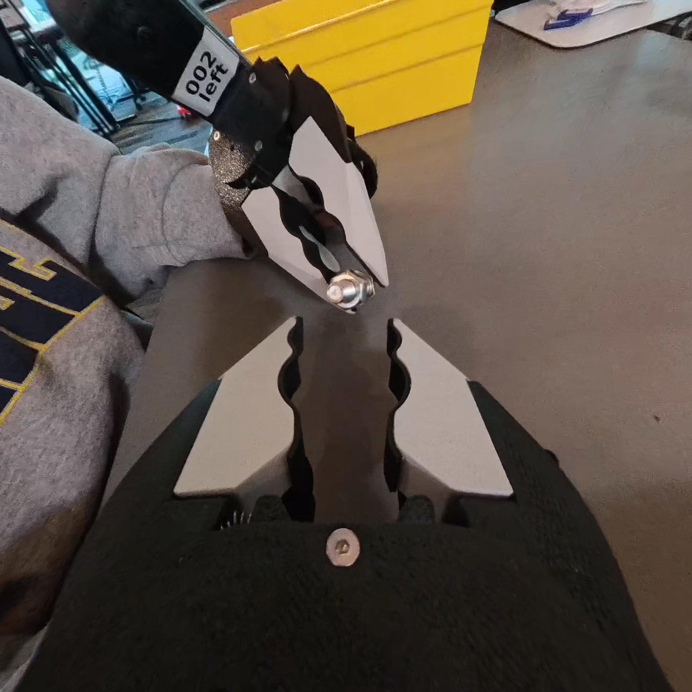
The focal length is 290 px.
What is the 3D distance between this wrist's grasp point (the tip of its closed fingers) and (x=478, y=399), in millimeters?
83

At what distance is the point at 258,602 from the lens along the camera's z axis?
4.4 cm

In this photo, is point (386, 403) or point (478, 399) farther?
point (386, 403)

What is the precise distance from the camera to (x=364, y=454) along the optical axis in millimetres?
155

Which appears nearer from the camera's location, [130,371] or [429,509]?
[429,509]

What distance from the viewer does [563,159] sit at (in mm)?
252

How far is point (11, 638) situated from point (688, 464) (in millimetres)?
377

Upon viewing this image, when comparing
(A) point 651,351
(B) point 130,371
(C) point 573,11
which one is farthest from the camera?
(C) point 573,11

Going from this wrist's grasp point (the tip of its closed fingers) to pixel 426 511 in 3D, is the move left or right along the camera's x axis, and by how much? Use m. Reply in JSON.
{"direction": "right", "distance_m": 0.016}

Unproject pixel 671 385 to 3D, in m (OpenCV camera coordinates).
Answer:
(0.159, 0.019, 0.142)

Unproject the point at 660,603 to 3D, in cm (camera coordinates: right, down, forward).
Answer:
(11.4, 9.3, 10.5)

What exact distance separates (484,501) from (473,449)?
0.52 inches

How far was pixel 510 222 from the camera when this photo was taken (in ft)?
0.736

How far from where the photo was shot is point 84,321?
0.799ft

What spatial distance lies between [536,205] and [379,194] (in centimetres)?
13.4

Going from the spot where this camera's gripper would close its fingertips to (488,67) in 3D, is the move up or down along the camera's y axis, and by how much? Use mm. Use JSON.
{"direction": "up", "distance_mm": 355}

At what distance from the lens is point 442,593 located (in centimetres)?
4.5

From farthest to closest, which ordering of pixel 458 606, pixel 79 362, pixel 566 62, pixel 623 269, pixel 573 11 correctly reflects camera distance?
pixel 573 11 > pixel 566 62 > pixel 79 362 > pixel 623 269 > pixel 458 606

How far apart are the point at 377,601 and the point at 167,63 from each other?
0.756ft

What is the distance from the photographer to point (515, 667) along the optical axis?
3.8 centimetres

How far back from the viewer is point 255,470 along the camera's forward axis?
67 millimetres

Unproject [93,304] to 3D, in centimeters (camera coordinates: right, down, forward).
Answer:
(-22.2, -3.7, 25.5)

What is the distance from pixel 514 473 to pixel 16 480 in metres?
0.283

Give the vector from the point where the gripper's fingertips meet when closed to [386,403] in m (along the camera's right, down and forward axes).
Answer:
(0.024, 0.047, 0.015)

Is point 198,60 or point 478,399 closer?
point 478,399

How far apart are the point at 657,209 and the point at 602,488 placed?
202 mm

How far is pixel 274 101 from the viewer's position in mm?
167
